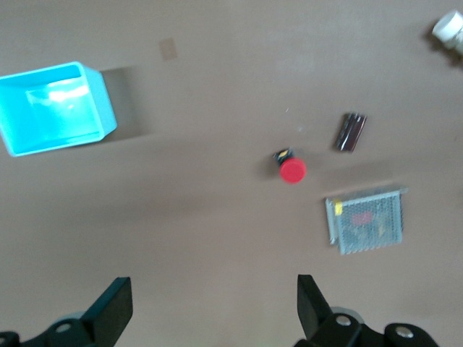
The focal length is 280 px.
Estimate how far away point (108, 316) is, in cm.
12.3
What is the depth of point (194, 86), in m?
0.450
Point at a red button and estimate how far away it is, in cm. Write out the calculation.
Location: (293, 169)
Edges: (283, 180), (302, 161)
Apparent size = sqrt((302 - 283)^2 + (180 - 161)^2) = 27 px
Real size: about 3.9 cm
Distance from the camera = focal length * real size / apparent size = 280 * 3.9 / 27 = 40.4 cm
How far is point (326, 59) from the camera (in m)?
0.438
